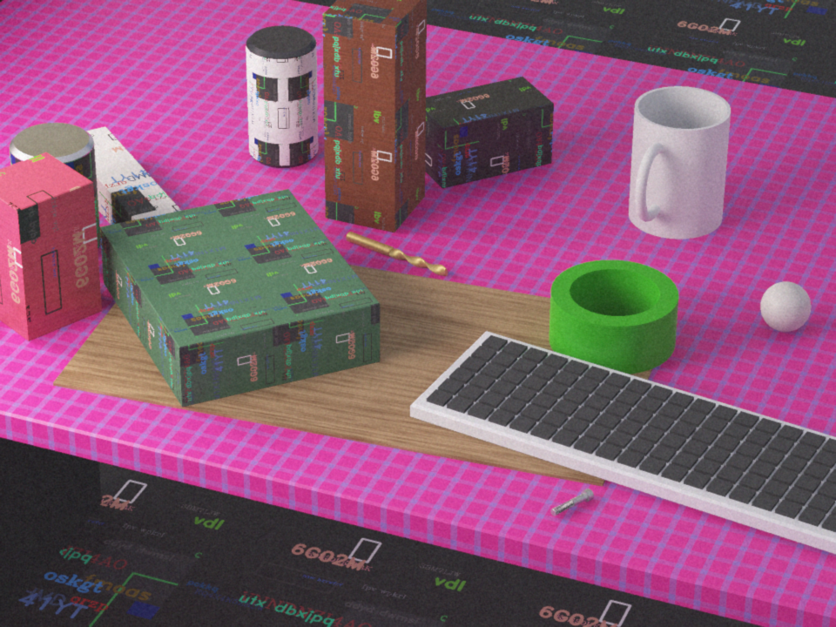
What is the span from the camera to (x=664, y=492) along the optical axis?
1.992 meters

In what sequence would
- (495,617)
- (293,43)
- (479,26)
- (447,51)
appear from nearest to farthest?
(293,43), (447,51), (495,617), (479,26)

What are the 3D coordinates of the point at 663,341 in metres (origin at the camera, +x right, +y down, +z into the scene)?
(0.204, 0.024, 2.149)

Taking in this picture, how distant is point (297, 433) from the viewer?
81.71 inches

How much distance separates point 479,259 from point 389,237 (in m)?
0.090

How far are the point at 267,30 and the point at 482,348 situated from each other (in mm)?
451

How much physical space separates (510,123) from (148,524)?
101.9 centimetres

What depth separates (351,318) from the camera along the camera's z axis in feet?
6.972

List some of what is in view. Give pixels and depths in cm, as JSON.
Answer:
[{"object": "box", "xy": [239, 296], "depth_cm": 213.7}]

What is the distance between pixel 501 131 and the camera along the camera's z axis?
241.7 cm

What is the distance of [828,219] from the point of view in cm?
237.6

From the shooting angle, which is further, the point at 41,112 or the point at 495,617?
the point at 495,617

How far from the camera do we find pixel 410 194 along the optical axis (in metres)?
2.367

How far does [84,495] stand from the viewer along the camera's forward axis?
3.217 metres

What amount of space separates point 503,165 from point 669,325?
0.351 meters

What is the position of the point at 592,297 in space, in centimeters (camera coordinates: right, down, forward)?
(15.0, -1.4, 221.0)

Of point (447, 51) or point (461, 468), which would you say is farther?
point (447, 51)

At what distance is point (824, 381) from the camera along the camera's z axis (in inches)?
84.44
